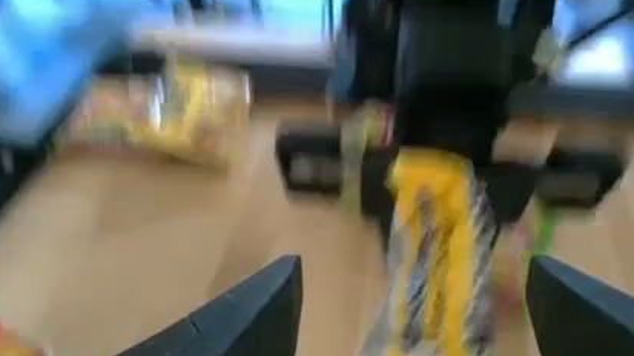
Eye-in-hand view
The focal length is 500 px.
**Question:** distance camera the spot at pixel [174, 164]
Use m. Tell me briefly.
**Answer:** The spot at pixel [174, 164] sits 0.592 meters from the camera.

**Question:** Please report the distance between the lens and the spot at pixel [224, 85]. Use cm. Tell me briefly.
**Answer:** The z-distance from the camera to the spot at pixel [224, 85] is 62.6 centimeters.

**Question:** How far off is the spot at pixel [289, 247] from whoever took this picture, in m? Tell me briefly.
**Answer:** The distance between the lens and the spot at pixel [289, 247] is 0.495 meters.

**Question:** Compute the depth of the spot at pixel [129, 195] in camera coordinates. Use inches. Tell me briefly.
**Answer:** The camera is separated from the spot at pixel [129, 195] by 22.1 inches.

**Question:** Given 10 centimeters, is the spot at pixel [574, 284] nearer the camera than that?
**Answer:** yes

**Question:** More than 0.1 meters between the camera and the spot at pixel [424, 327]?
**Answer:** yes

